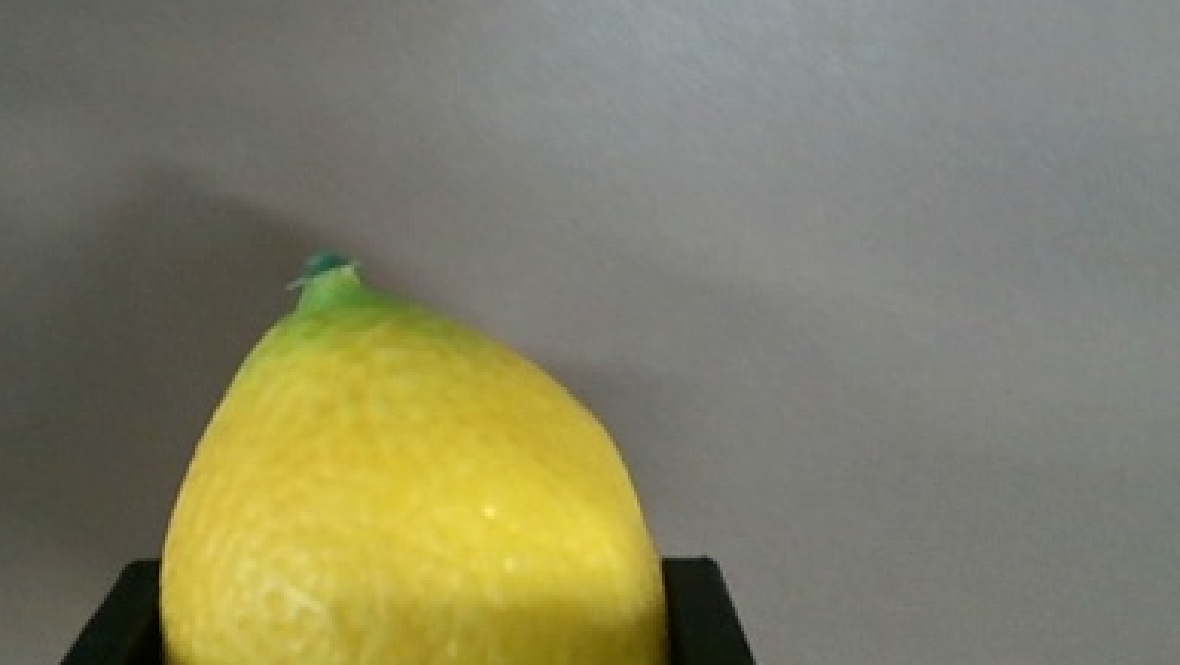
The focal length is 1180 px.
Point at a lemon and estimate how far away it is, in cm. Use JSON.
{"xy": [416, 578], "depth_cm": 11.7}
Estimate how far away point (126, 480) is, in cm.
20.8
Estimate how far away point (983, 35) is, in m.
0.210
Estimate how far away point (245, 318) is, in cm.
20.6
